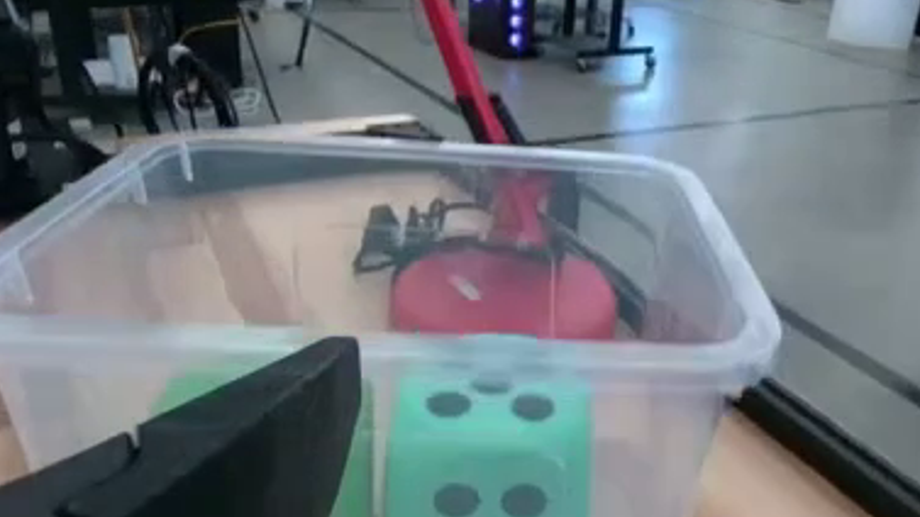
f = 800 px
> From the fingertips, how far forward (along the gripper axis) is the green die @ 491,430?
111 millimetres.
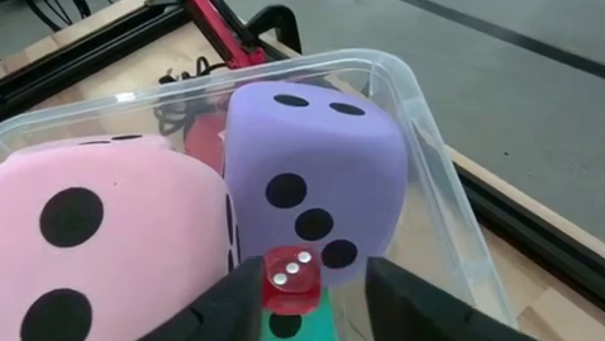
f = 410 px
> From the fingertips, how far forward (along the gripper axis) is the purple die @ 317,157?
63 millimetres.
